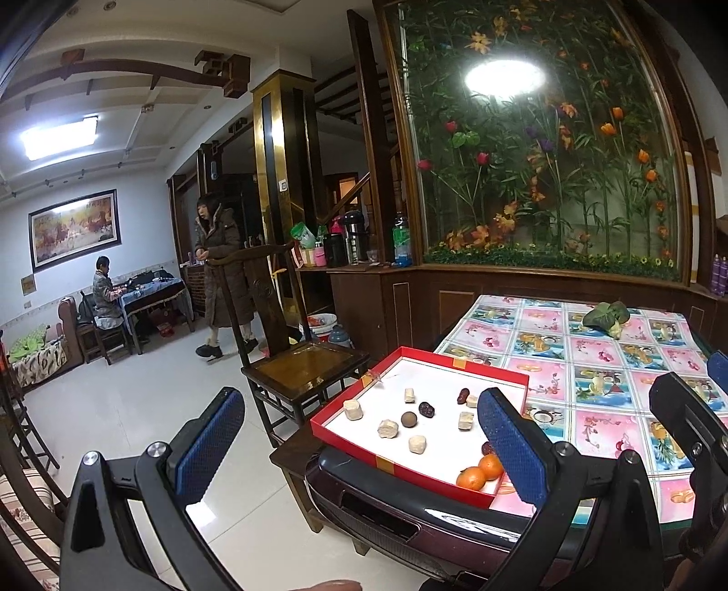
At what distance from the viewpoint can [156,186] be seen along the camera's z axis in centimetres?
371.9

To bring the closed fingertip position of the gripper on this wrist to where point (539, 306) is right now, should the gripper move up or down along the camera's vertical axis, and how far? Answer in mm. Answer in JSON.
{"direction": "up", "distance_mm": 40}

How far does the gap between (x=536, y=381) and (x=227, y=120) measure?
11.977 feet

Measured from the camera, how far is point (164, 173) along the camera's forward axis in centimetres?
379.4

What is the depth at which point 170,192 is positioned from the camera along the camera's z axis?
3.930 metres

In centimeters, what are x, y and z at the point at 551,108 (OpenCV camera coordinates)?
(107.3, -112.3, 99.2)

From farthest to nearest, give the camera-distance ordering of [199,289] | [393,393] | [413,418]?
[199,289] > [393,393] > [413,418]

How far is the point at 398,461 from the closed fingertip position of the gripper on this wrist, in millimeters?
250

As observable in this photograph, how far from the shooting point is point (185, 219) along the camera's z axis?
162.96 inches

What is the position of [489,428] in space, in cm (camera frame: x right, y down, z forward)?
(5.1, 4.8, 9.6)

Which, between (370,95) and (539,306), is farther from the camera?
(370,95)

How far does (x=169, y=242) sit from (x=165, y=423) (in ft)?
12.862

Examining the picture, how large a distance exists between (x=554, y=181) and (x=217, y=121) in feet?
11.835

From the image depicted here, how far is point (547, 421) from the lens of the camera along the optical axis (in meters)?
0.336

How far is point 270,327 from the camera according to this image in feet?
4.099

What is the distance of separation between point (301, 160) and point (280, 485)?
92.86 inches

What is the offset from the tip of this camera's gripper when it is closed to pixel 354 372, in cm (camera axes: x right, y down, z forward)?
(-3.0, 25.1, 109.5)

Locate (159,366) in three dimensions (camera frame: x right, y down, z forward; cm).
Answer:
(-213.7, 62.5, 237.1)

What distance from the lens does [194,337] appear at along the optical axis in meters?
3.122

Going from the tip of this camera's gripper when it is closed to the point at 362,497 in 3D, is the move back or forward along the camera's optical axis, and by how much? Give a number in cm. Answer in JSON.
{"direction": "forward", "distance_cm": 15.0}

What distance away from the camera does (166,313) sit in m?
3.408

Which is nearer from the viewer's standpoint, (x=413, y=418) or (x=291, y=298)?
(x=413, y=418)

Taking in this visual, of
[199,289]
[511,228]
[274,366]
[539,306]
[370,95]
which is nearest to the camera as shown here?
[539,306]

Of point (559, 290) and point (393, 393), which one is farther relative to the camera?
point (559, 290)

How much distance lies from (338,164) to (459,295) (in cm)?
465.9

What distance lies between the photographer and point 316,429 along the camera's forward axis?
36.6cm

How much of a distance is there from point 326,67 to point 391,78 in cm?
161.0
